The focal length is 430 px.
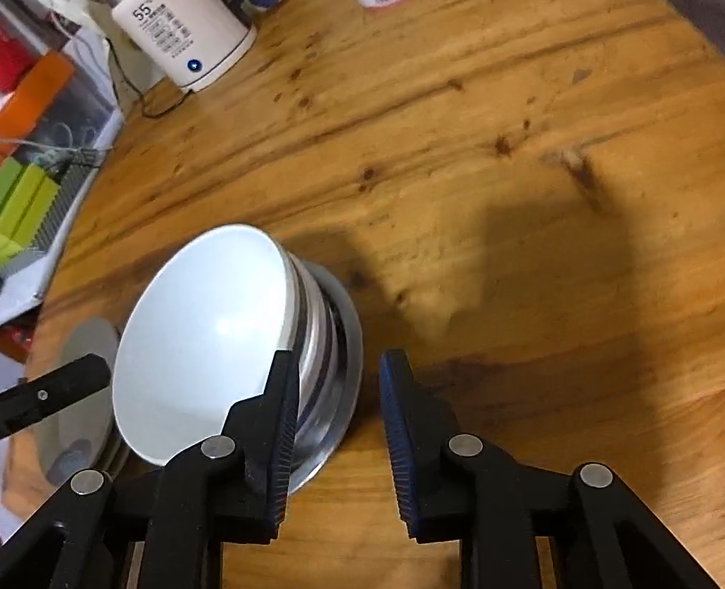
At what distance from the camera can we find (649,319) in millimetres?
156

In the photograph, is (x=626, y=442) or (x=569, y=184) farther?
(x=569, y=184)

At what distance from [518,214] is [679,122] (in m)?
0.113

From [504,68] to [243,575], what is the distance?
1.158 ft

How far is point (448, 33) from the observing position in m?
0.309

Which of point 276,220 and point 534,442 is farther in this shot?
point 276,220

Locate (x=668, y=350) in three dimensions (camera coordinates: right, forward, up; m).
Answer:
(0.127, 0.146, -0.027)

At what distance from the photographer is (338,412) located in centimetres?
16.5

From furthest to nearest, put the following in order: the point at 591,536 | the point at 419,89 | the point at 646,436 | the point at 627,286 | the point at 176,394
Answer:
the point at 419,89 → the point at 176,394 → the point at 627,286 → the point at 646,436 → the point at 591,536

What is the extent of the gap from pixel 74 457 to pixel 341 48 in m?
0.443

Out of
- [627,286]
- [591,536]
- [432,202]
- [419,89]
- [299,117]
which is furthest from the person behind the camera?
[299,117]

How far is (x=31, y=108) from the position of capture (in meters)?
0.577

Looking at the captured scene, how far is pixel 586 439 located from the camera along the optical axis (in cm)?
15.1

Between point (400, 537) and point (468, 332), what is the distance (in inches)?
3.89

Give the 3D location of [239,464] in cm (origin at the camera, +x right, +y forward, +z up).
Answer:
(-2.3, 7.8, -3.4)

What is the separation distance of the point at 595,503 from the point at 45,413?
0.728ft

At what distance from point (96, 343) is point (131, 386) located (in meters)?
0.161

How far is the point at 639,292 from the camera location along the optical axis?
163 millimetres

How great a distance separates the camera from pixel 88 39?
637 mm

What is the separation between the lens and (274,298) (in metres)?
0.179

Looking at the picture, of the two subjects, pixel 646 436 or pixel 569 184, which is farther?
pixel 569 184

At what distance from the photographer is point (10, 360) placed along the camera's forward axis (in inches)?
38.96

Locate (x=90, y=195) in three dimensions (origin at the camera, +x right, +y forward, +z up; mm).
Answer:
(-429, 573, 149)
